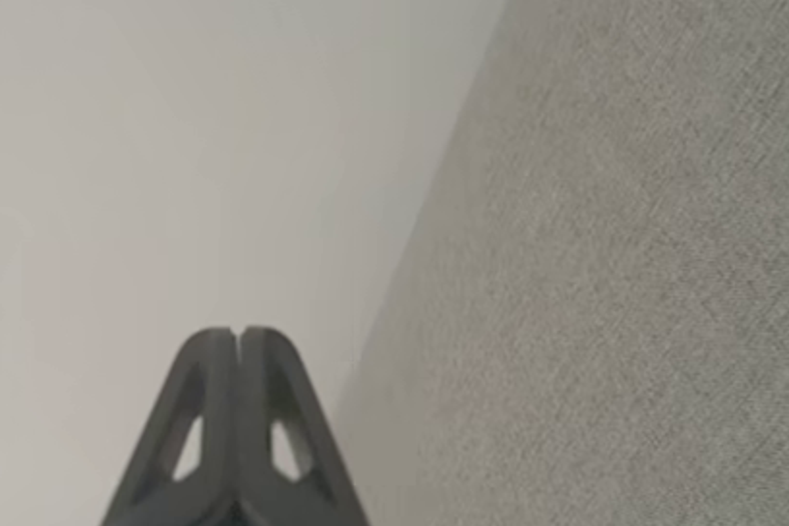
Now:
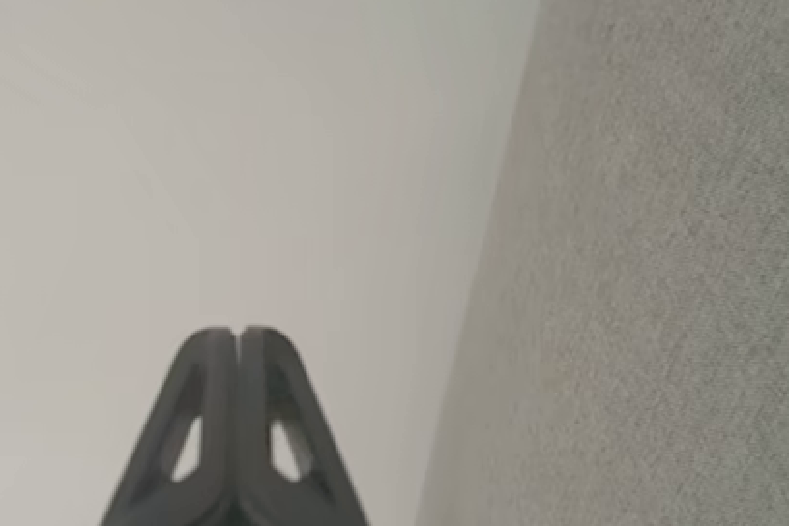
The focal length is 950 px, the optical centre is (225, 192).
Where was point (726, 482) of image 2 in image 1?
[596, 516]
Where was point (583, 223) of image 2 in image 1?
[496, 267]
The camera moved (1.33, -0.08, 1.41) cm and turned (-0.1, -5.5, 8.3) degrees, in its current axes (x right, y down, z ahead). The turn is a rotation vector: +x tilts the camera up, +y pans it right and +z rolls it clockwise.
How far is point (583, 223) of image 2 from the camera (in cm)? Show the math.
Match in image 1: (496, 267)
Lens distortion: small
With the camera's turn undone = (496, 267) rotated by (0.1, 5.5, -8.3) degrees = (606, 220)
Disparity in x = 606 - 583 = 23 px
Pixels from centre = 606 - 225 = 381 px
Depth = (focal length · move right - pixels from centre · move ahead) / disparity = (950 · 1.33 - 381 · 1.41) / 23 = (1263.5 - 537.21) / 23 = 726.29 / 23 = 31.6 cm
